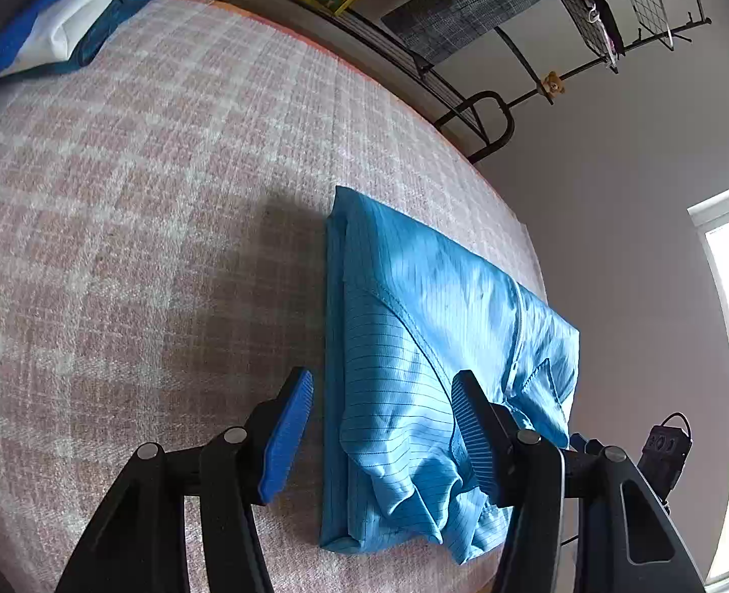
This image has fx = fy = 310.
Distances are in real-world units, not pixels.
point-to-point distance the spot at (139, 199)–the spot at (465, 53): 141.6 centimetres
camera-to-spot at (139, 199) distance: 14.7 centimetres
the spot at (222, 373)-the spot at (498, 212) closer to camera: The spot at (222, 373)
